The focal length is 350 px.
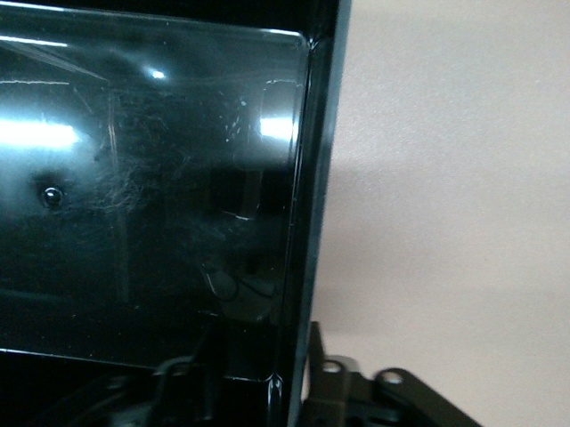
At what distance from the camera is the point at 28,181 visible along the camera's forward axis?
0.217 meters

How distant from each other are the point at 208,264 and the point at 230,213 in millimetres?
37

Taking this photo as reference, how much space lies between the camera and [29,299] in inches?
9.08

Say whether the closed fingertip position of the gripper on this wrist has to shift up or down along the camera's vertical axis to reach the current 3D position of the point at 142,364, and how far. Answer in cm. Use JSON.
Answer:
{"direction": "down", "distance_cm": 4.3}

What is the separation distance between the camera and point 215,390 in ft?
0.454

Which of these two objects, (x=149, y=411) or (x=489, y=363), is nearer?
(x=149, y=411)

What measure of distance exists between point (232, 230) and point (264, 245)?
0.022 meters

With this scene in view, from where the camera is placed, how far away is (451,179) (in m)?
0.208

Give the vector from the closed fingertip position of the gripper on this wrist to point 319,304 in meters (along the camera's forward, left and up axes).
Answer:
(0.060, -0.032, 0.001)

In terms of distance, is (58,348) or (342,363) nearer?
(342,363)

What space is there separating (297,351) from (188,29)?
0.185 m

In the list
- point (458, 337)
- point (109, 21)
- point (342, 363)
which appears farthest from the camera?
point (458, 337)

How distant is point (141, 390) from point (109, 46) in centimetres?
19.0

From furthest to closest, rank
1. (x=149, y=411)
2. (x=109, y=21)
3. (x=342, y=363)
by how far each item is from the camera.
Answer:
(x=109, y=21)
(x=342, y=363)
(x=149, y=411)

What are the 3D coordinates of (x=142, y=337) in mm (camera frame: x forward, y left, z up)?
(232, 98, -83)

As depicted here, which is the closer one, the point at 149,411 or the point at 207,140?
the point at 149,411

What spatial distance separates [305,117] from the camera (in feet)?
0.671

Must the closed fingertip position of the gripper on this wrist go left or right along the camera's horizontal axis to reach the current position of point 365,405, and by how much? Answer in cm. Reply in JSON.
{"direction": "right", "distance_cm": 3.5}

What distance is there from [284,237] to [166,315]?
0.316ft

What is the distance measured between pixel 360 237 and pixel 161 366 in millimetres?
137

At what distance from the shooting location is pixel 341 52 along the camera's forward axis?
0.106 m

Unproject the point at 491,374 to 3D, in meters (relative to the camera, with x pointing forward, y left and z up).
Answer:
(0.227, -0.136, -0.107)

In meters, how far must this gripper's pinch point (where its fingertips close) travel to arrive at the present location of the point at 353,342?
0.087

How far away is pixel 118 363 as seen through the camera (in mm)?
236

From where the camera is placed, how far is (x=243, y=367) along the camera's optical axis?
0.235 m

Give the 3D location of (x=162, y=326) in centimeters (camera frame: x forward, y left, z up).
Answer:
(23.1, 8.4, -7.5)

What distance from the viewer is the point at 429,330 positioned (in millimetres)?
224
